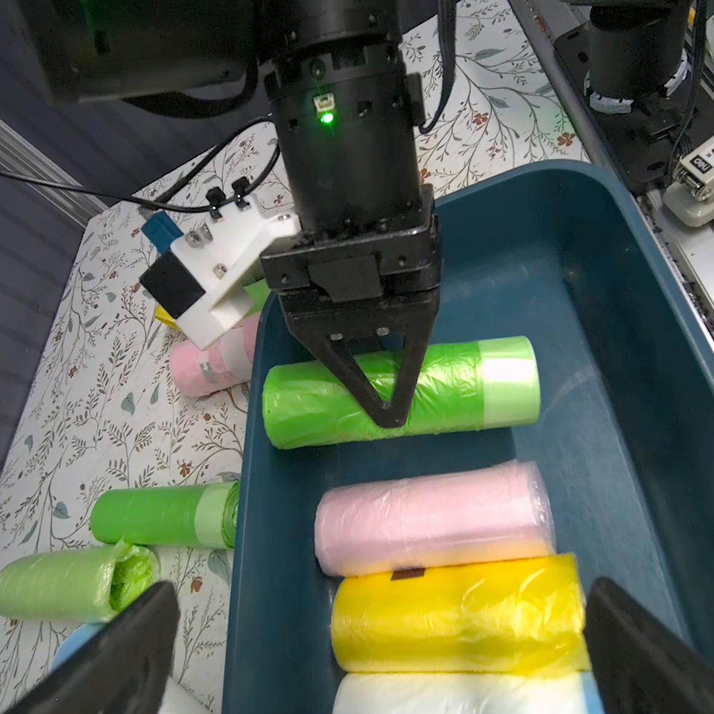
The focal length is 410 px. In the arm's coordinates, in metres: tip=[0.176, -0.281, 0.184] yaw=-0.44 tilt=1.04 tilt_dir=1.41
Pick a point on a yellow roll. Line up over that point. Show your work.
Yellow roll: pixel (494, 616)
Spot straight below the gripper: (491, 604)
Gap right in the image ≈ 0.001 m
Gap up in the image ≈ -0.005 m
Image right, in the arm's axes = (cos(yaw), sin(yaw)) = (cos(-0.44), sin(-0.44)) = (0.905, -0.426)
Image up, in the arm's axes = (-sin(yaw), cos(yaw)) = (0.426, 0.905)
Move = gap right × image right + gap up × image up = 0.001 × (0.905, -0.426) + (-0.005) × (0.426, 0.905) = (-0.001, -0.005) m
Target = tip + move = (0.176, -0.281) + (-0.001, -0.005) = (0.175, -0.286) m
Distance to move = √((-0.001)² + (-0.005)²) = 0.005 m
Lined up before moving (within 0.02 m)? 0.005 < 0.02, so yes
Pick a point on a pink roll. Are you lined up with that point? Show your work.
Pink roll: pixel (461, 516)
Spot straight below the gripper: (491, 604)
Gap right in the image ≈ -0.008 m
Gap up in the image ≈ 0.036 m
Image right, in the arm's axes = (cos(yaw), sin(yaw)) = (cos(-0.44), sin(-0.44)) = (0.905, -0.426)
Image up, in the arm's axes = (-sin(yaw), cos(yaw)) = (0.426, 0.905)
Move = gap right × image right + gap up × image up = -0.008 × (0.905, -0.426) + 0.036 × (0.426, 0.905) = (0.008, 0.036) m
Target = tip + move = (0.176, -0.281) + (0.008, 0.036) = (0.184, -0.245) m
Distance to move = √(0.008² + 0.036²) = 0.037 m
Lined up (within 0.02 m)? 0.037 ≥ 0.02, so no
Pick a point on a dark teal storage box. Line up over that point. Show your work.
Dark teal storage box: pixel (674, 516)
Spot straight below the gripper: (491, 604)
Gap right in the image ≈ 0.088 m
Gap up in the image ≈ 0.035 m
Image right, in the arm's axes = (cos(yaw), sin(yaw)) = (cos(-0.44), sin(-0.44)) = (0.905, -0.426)
Image up, in the arm's axes = (-sin(yaw), cos(yaw)) = (0.426, 0.905)
Move = gap right × image right + gap up × image up = 0.088 × (0.905, -0.426) + 0.035 × (0.426, 0.905) = (0.095, -0.006) m
Target = tip + move = (0.176, -0.281) + (0.095, -0.006) = (0.271, -0.287) m
Distance to move = √(0.095² + (-0.006)²) = 0.095 m
Lined up before moving (within 0.02 m)? 0.095 ≥ 0.02, so no
